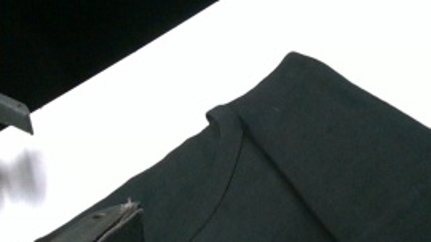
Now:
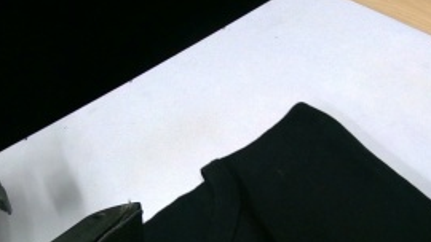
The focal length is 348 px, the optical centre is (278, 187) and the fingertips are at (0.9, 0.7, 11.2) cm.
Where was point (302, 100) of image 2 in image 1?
[294, 50]
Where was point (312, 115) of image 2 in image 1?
[303, 60]
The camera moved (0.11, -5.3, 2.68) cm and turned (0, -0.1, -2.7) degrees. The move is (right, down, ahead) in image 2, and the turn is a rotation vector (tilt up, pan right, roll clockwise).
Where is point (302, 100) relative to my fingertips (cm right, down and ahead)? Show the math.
Same point in image 1: (294, 50)
Lens distortion: small
With the camera's turn undone = (294, 50) rotated by (0, 0.1, 2.7) degrees = (301, 51)
Disparity in y = 51 - 100 = -49 px
Pixels from centre = 51 - 187 = -136 px
Depth = (focal length * move down - pixels from centre * move ahead) / disparity = (348 * (-5.3) - (-136) * 2.68) / (-49) = (-1844.4 - (-364.48)) / (-49) = -1479.92 / (-49) = 30.2 cm
Right of the camera = (x - centre x) * depth / focal length = (302 - 278) * 30.2 / 348 = 2.1 cm
Down from the camera = (y - centre y) * depth / focal length = (100 - 187) * 30.2 / 348 = -7.5 cm
From the fingertips = (right, down, depth) - fingertips = (2.1, -7.5, 30.2) - (0.9, 0.7, 11.2) = (1.2, -8.2, 19.0) cm
Between the fingers? no
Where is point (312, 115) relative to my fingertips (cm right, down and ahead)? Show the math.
Same point in image 1: (303, 60)
Lens distortion: small
With the camera's turn undone = (303, 60) rotated by (0, 0.1, 2.7) degrees = (310, 61)
Disparity in y = 61 - 115 = -54 px
Pixels from centre = 61 - 187 = -126 px
Depth = (focal length * move down - pixels from centre * move ahead) / disparity = (348 * (-5.3) - (-126) * 2.68) / (-54) = (-1844.4 - (-337.68)) / (-54) = -1506.72 / (-54) = 27.9 cm
Right of the camera = (x - centre x) * depth / focal length = (312 - 278) * 27.9 / 348 = 2.7 cm
Down from the camera = (y - centre y) * depth / focal length = (115 - 187) * 27.9 / 348 = -5.8 cm
From the fingertips = (right, down, depth) - fingertips = (2.7, -5.8, 27.9) - (0.9, 0.7, 11.2) = (1.8, -6.5, 16.7) cm
Between the fingers? no
